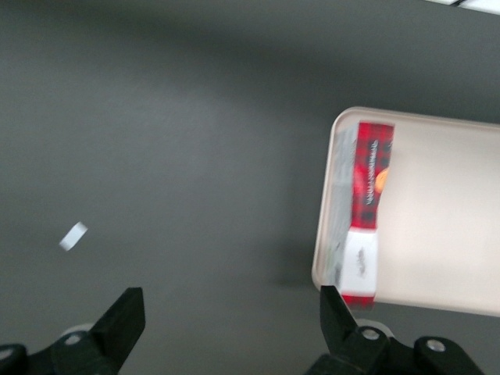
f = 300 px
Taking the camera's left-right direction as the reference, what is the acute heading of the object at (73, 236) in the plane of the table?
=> 48°
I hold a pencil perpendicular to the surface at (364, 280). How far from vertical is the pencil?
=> 3°
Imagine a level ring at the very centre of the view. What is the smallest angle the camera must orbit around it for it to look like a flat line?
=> 88°
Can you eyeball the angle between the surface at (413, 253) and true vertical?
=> 90°
